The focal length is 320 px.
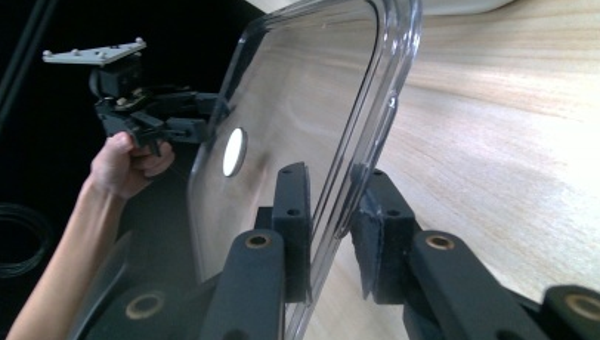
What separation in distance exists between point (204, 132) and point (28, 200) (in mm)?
770

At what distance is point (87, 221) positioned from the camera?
15.63 inches

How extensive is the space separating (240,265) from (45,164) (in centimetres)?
97.4

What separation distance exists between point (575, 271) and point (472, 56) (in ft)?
0.261

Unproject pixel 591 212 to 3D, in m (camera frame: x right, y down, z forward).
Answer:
(0.068, 0.010, 0.074)

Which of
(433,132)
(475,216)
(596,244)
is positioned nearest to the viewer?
(596,244)

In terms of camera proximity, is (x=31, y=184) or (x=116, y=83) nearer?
(x=116, y=83)

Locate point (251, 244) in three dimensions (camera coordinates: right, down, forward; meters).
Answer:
(-0.010, 0.016, 0.070)

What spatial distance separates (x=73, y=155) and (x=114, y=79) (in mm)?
617

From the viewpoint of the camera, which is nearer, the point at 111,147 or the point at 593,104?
the point at 593,104

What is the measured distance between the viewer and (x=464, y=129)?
0.356ft

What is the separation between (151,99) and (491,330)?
39.8 cm

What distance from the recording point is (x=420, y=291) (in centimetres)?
6.9

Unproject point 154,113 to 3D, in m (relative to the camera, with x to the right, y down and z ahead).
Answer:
(-0.168, -0.066, 0.371)

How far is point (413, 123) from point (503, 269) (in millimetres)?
65

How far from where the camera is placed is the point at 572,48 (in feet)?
0.302

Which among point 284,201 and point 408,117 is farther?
point 408,117

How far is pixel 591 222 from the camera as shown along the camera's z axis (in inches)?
2.89

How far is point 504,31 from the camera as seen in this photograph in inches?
4.39

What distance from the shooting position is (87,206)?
1.306 feet

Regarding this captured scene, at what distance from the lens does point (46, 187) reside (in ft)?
2.671

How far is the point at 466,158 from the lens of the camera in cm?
10.4

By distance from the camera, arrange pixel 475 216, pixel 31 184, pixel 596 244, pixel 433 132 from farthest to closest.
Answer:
pixel 31 184 → pixel 433 132 → pixel 475 216 → pixel 596 244
